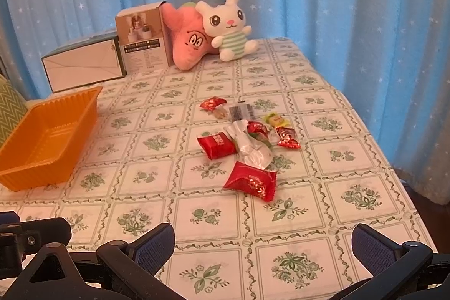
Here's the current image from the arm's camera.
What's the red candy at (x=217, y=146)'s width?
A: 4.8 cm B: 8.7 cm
A
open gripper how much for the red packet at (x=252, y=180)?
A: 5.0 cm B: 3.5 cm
B
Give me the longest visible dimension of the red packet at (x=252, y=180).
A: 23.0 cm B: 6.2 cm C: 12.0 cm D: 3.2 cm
B
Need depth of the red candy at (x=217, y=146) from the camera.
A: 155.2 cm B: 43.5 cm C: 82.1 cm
B
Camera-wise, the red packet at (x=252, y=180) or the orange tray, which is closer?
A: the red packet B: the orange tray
A
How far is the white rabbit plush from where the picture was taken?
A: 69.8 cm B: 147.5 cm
A
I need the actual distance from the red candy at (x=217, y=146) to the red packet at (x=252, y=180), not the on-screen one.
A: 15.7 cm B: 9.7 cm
B
